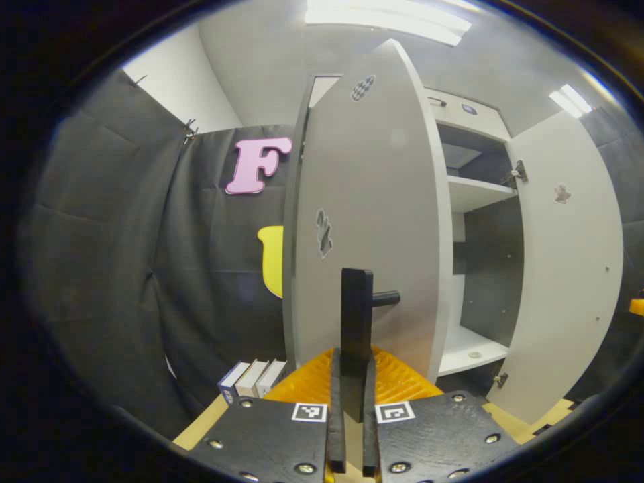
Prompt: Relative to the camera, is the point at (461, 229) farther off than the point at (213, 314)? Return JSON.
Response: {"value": false}

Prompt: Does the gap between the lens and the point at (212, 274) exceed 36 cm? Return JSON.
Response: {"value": true}

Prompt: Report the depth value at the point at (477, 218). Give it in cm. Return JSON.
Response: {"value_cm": 37.9}

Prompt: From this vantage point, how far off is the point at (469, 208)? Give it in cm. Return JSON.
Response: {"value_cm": 39.3}

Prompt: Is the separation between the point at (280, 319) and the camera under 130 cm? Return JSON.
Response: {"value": true}

